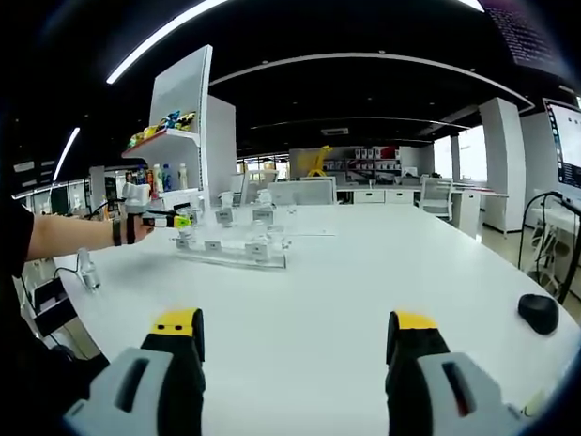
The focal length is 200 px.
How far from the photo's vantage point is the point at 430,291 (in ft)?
0.817

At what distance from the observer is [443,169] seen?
450.8 cm

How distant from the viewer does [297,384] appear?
13.8 centimetres

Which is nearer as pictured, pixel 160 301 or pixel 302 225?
pixel 160 301

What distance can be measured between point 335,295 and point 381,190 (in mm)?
2293

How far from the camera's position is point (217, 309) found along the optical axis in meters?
0.264

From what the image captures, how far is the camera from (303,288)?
0.319m

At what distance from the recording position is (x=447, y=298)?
219 mm

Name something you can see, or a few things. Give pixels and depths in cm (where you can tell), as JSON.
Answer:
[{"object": "black mouse", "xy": [539, 313]}, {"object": "small bottle", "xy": [84, 271]}, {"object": "rack", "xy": [230, 251], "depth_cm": 42.5}]

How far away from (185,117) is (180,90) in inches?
14.22

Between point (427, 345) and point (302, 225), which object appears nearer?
point (427, 345)

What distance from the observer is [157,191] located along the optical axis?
984 mm

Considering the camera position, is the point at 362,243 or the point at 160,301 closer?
the point at 160,301

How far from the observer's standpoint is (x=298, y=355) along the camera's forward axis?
0.584 feet

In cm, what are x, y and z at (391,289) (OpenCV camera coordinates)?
(16.6, 11.9, 28.1)

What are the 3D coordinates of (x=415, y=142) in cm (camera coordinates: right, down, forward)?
(384.5, -235.0, 492.7)

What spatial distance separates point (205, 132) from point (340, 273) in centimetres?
131.5

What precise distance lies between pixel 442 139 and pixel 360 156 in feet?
9.206
